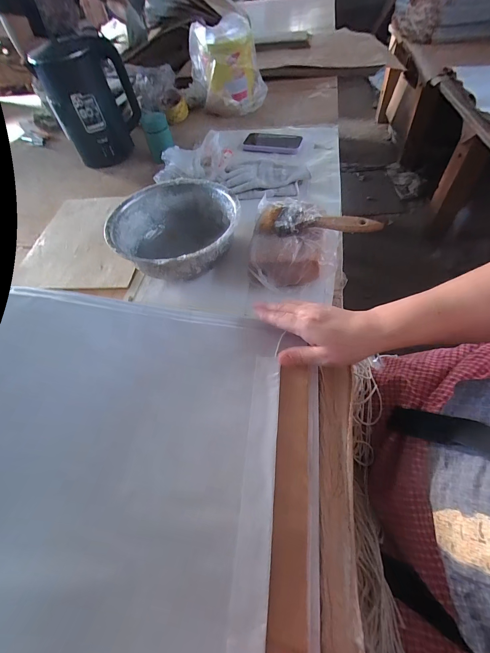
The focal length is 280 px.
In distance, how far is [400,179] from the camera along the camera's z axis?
1.631 m

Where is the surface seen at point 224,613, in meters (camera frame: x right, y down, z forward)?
(-0.017, 0.232, 0.223)

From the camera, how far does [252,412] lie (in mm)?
309

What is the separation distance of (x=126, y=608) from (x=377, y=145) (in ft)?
8.707

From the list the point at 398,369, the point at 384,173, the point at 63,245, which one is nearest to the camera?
the point at 398,369

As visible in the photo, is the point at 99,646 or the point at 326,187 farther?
the point at 326,187

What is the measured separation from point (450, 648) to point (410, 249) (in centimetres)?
151.4

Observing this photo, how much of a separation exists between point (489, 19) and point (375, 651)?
2.501 m

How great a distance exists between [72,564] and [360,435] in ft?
1.140

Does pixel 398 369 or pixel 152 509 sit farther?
pixel 398 369

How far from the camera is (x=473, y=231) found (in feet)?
4.070

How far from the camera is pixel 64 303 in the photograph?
365 millimetres

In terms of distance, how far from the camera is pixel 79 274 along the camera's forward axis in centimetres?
50.4

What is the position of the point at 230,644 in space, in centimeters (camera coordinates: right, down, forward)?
(-1.1, 24.5, 21.2)

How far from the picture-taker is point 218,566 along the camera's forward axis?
9.44 inches

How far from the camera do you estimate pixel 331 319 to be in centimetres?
30.1

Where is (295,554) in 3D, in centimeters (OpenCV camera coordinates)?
(4.4, 20.0, 24.1)

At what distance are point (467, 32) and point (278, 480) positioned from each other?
7.629ft

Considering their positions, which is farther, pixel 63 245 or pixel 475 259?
pixel 475 259

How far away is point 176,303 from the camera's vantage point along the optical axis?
0.451m

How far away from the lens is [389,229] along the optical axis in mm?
1421

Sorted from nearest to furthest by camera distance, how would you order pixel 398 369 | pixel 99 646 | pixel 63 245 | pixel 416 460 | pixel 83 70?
pixel 99 646 → pixel 416 460 → pixel 398 369 → pixel 63 245 → pixel 83 70

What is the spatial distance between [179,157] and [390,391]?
2.101 ft
